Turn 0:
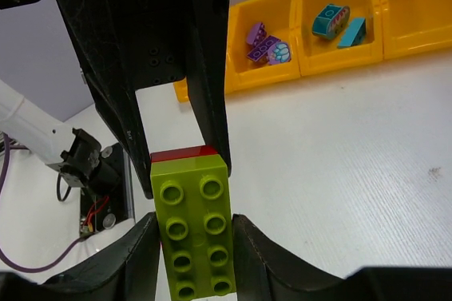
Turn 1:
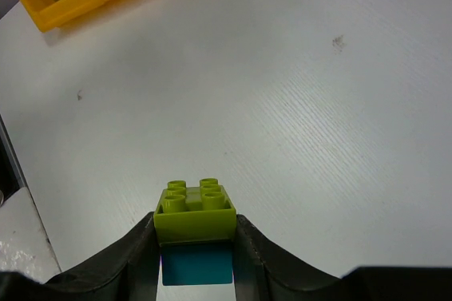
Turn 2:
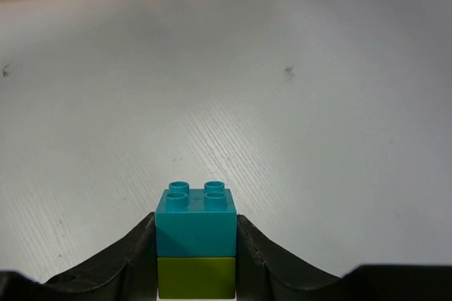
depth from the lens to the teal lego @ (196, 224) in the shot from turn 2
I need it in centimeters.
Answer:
12.2 cm
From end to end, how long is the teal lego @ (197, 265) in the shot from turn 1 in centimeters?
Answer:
2.9 cm
